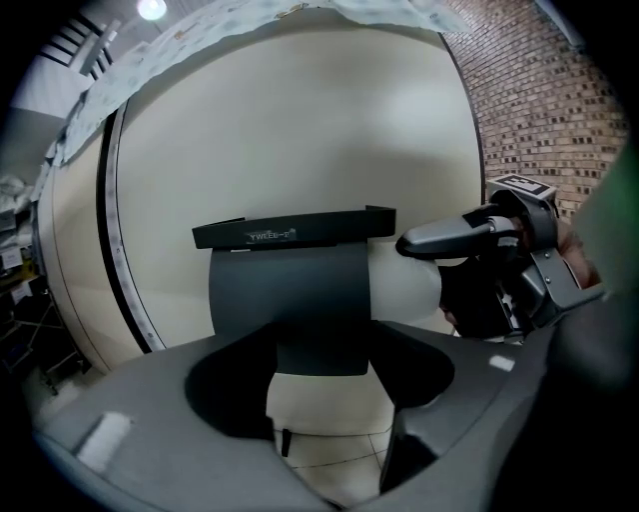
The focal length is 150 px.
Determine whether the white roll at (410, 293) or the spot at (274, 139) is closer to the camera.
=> white roll at (410, 293)
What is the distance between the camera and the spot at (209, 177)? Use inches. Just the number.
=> 7.6
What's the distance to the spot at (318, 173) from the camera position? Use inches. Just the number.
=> 7.3
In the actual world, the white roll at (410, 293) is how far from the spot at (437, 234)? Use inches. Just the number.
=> 2.0
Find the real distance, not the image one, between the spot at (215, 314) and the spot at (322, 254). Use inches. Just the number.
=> 4.3
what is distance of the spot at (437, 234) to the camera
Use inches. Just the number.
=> 3.9
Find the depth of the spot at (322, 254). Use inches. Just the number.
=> 4.1
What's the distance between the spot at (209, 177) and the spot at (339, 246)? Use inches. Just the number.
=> 9.5
